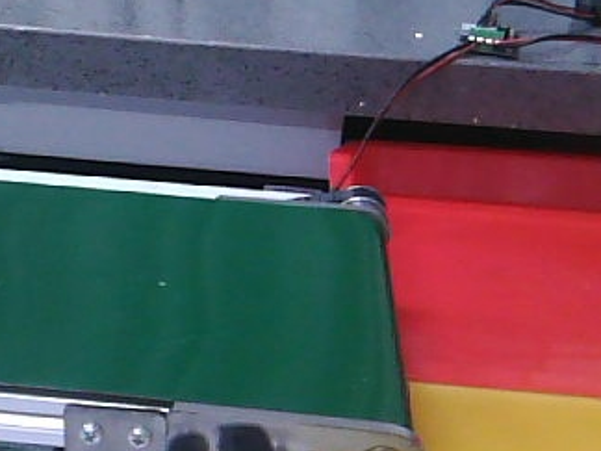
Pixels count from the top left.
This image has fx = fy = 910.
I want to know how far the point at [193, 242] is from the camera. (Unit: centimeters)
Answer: 38.2
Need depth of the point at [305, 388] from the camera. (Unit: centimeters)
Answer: 29.9
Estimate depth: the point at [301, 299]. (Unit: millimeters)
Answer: 349
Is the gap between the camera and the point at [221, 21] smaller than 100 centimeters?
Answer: yep
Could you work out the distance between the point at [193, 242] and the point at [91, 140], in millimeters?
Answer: 237
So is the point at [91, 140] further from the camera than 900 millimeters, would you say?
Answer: nope
